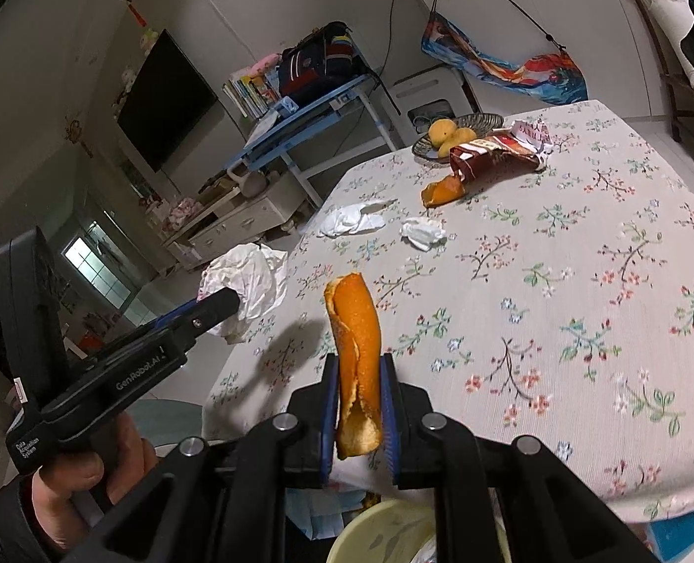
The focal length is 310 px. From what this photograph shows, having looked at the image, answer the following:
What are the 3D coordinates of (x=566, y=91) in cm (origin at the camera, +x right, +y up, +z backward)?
(79.2, 71.1, -73.2)

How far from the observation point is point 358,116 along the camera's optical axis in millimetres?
1405

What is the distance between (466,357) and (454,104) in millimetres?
1218

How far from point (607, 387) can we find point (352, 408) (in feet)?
0.43

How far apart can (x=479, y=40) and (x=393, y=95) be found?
17.57 inches

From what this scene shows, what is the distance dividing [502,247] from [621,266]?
0.10 metres

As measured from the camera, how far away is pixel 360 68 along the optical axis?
1006mm

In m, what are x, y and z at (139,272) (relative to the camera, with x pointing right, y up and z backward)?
(-3.194, 0.160, -3.909)

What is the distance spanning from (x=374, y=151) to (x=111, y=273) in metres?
4.66

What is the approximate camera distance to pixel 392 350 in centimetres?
21.6

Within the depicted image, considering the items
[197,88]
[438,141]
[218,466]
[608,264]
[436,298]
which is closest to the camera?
[218,466]

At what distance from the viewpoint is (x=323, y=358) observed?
0.817 feet

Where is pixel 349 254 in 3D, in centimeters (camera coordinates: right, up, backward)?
(0.3, 3.1, -35.1)

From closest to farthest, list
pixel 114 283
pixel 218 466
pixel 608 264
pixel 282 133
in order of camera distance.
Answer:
pixel 218 466
pixel 608 264
pixel 282 133
pixel 114 283

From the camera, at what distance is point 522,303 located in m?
0.18

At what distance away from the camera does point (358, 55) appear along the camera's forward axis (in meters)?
1.02

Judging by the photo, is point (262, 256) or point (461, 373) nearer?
point (461, 373)

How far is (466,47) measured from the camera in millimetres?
803

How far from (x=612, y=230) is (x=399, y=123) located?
122.6cm

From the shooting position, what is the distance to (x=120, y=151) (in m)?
2.30

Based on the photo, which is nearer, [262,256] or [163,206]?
[262,256]

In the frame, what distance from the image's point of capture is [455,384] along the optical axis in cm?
16.8
